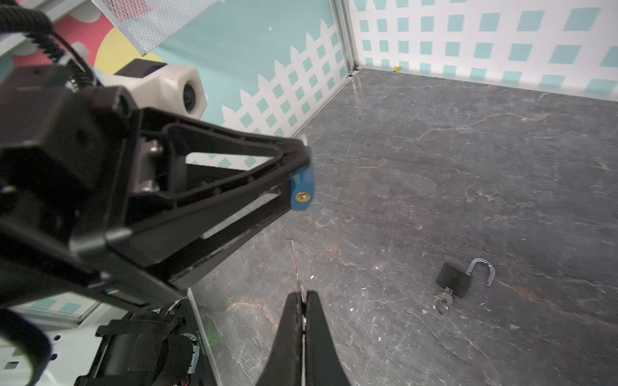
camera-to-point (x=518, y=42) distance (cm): 40.3
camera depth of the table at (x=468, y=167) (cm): 36.5
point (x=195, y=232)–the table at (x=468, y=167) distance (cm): 42.9
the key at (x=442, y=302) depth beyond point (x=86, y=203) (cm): 20.7
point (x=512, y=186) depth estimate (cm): 32.4
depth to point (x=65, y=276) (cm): 7.4
